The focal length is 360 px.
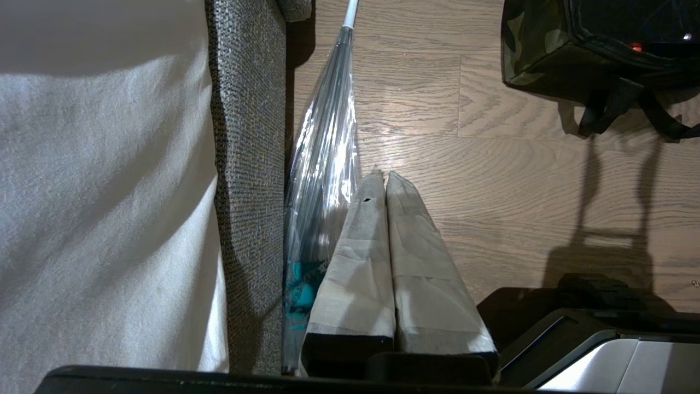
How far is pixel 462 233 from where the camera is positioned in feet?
1.848

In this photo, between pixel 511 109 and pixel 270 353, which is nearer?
pixel 270 353

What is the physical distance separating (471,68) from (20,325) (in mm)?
587

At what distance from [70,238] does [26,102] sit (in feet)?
0.150

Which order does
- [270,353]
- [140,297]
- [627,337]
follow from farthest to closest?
[270,353]
[627,337]
[140,297]

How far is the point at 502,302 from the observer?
568 mm

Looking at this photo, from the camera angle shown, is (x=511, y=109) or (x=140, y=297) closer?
(x=140, y=297)

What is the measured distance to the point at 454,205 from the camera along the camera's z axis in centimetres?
56.2

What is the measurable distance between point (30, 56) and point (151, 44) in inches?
2.67

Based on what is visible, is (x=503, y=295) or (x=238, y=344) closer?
(x=238, y=344)

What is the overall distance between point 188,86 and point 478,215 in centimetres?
47.4

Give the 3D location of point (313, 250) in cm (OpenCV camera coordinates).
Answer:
(-5.0, 6.7, 49.0)

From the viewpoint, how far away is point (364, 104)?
560 mm

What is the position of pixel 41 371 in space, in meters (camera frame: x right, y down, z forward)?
(-0.103, 0.057, 0.118)

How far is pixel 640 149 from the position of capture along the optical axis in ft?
1.806

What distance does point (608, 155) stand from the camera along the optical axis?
55.2 centimetres

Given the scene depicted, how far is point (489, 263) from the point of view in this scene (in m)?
0.564

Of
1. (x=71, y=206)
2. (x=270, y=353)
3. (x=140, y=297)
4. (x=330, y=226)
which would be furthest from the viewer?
(x=330, y=226)

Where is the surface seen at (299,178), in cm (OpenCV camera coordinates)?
(-7.4, -3.5, 51.5)

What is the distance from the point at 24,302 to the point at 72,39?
0.089 metres

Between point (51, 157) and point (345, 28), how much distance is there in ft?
1.615

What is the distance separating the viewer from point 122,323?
150 millimetres

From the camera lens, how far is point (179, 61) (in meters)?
0.193
